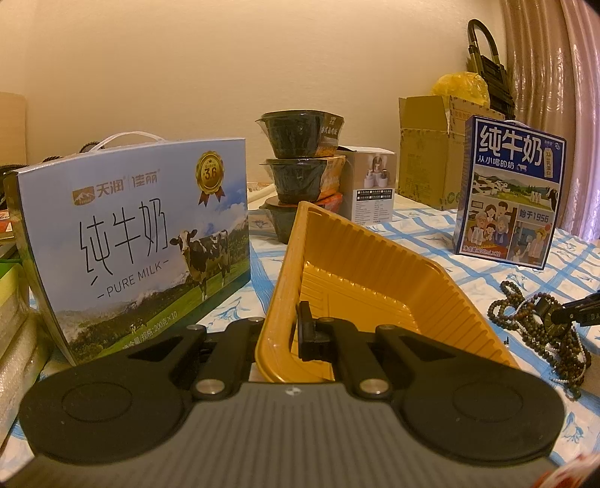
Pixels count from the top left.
In camera coordinates, the opened cardboard box at <427, 150> has a depth of 881 millimetres.
Comparing how far the surface at <469, 150> and the surface at <327, 104> are from the camera, the nearer is the surface at <469, 150>.
The surface at <194, 315> sits 296 millimetres from the camera.
The z-distance from the camera to the surface at <147, 307> is 233 millimetres.
